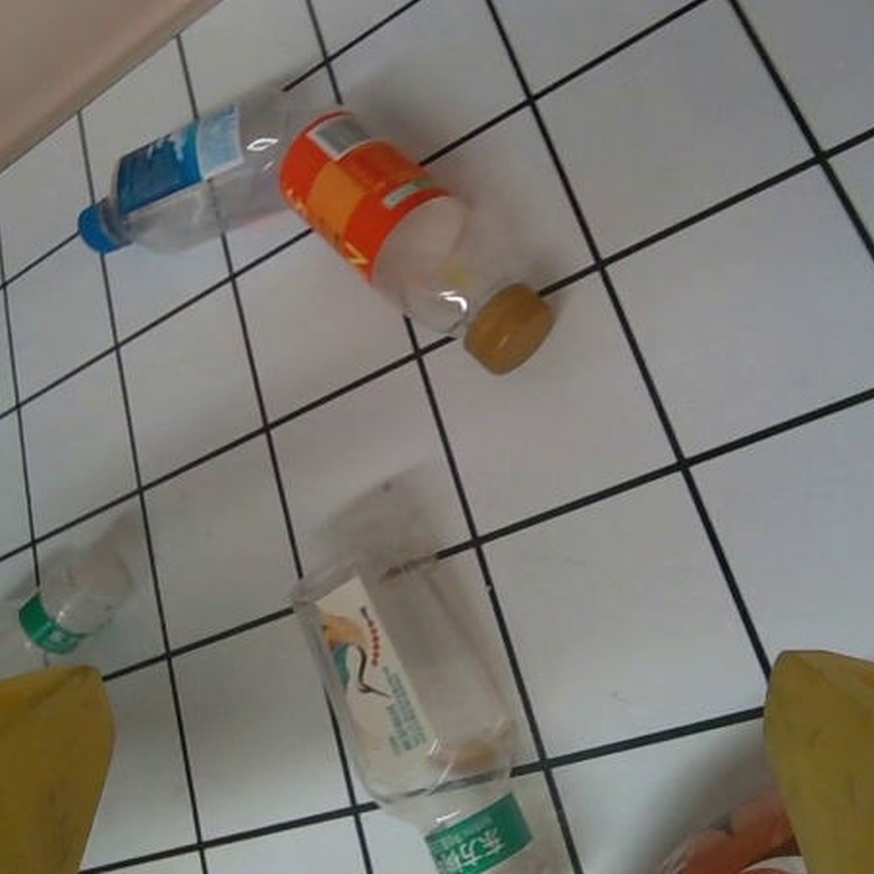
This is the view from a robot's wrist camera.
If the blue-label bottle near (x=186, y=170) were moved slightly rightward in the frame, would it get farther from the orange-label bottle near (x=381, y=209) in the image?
no
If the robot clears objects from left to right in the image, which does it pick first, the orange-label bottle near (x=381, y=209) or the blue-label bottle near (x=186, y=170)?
the blue-label bottle
